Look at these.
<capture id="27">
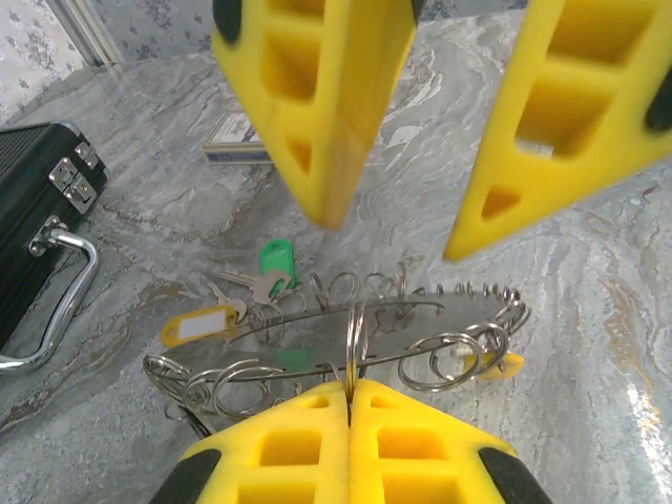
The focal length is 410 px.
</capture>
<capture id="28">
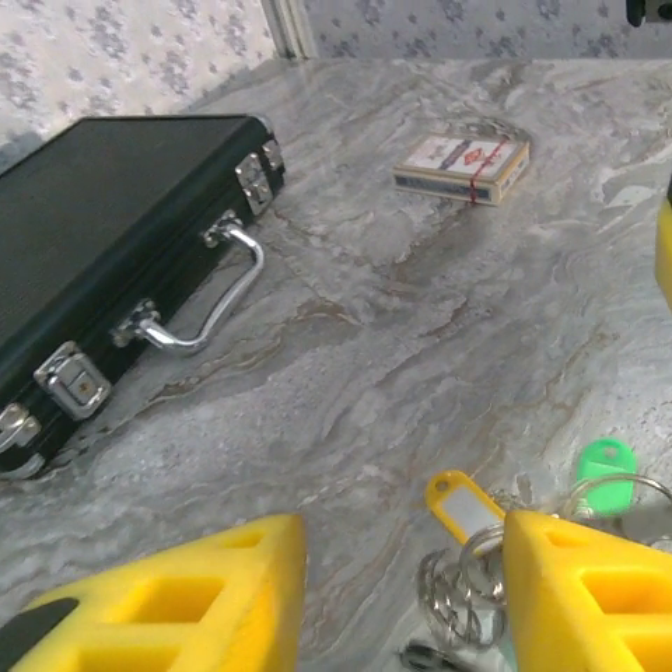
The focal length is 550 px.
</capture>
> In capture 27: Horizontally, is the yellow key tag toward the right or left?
Left
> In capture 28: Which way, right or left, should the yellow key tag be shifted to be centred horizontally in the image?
Left
